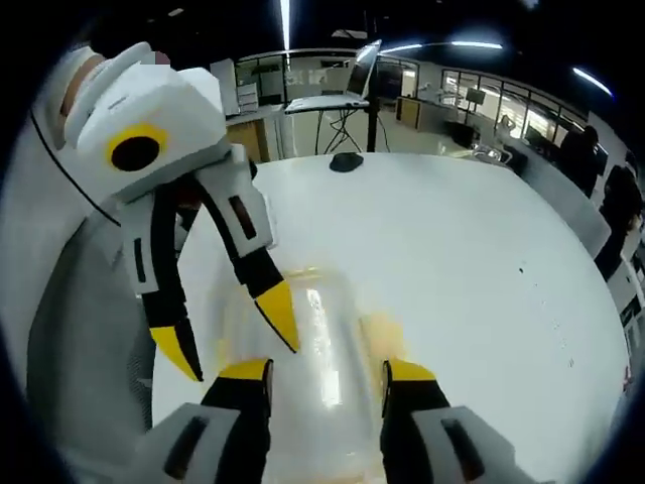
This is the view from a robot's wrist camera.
Which one is less deep in the scene, the surface at (411, 219) or the surface at (386, 116)?
=> surface at (411, 219)
Is the surface at (327, 384) nearer the camera than the surface at (310, 120), or is it the reverse?
=> surface at (327, 384)
The surface at (397, 202) is how far from the camera in m? Just the number.
=> 0.39
Can you tell me whether the surface at (290, 371) or the surface at (382, 135) is closer to the camera?
=> surface at (290, 371)
